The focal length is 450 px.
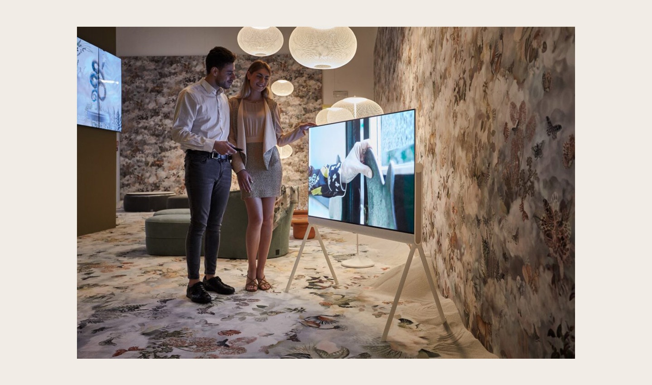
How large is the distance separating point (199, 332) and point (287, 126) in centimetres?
741

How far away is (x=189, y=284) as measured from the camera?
2.62 meters

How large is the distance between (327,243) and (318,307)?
2241mm

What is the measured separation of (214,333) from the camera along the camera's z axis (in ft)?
6.67

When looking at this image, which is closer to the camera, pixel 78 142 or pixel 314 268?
pixel 314 268

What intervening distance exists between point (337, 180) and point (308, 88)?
6791mm

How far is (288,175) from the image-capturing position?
9.09 m

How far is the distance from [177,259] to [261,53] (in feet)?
8.18

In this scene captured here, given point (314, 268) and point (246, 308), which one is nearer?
point (246, 308)

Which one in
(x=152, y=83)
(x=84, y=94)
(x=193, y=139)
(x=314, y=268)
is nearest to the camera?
(x=193, y=139)

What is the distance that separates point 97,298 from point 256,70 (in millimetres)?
1634

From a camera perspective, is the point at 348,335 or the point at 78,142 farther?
the point at 78,142

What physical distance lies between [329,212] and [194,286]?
0.88 metres

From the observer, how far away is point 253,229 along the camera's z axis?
9.22ft

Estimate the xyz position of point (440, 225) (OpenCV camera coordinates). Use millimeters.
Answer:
(691, 201, 2723)

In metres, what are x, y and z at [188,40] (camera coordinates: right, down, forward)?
(-2.78, -3.08, 9.09)

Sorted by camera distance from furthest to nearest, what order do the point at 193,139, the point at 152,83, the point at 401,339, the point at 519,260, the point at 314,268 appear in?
the point at 152,83
the point at 314,268
the point at 193,139
the point at 401,339
the point at 519,260

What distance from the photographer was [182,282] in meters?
3.02

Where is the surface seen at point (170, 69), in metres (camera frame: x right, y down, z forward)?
(-3.13, -2.49, 9.09)

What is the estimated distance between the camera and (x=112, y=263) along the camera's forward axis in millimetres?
3625

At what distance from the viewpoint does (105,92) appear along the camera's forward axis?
5426 millimetres

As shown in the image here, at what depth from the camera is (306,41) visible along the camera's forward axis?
3.56m

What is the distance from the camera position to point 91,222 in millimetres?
5254
